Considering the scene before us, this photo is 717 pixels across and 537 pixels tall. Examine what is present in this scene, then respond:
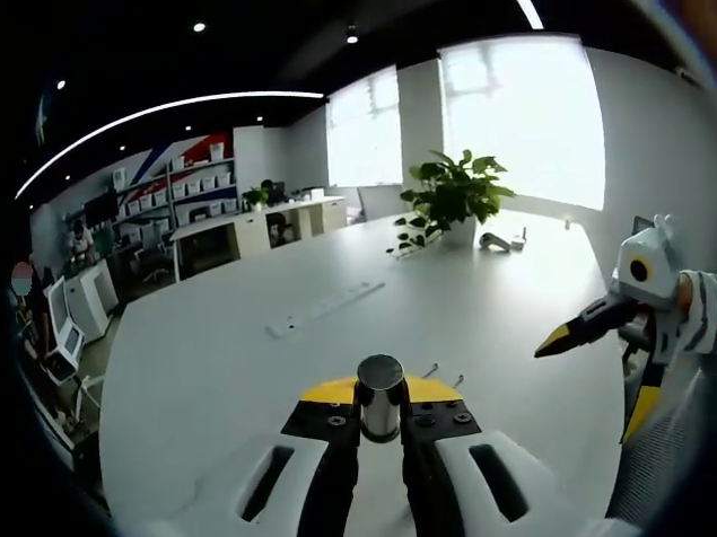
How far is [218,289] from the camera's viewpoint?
2.093 feet

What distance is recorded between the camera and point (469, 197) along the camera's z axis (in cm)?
70.9

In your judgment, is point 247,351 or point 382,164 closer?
point 247,351

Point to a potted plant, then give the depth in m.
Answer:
(451,195), 0.733 m

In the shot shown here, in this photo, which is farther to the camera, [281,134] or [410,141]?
[281,134]

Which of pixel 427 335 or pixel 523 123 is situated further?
pixel 523 123

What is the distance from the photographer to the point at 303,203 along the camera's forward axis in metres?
3.046

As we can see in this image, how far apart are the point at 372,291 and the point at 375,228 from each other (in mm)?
676

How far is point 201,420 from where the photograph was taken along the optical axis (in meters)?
0.227

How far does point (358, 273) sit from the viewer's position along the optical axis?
0.658 meters

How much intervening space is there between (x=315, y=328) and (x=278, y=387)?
15.0 centimetres

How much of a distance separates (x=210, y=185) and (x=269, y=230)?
5.875 ft

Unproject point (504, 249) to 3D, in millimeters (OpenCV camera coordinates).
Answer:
(528, -71, 754)

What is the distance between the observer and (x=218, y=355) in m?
0.360

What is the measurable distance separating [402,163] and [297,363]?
112.96 inches

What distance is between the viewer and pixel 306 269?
0.728 m

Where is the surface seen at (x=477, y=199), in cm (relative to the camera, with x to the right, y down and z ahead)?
(39.2, -23.6, 70.6)

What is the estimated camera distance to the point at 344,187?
12.612 feet
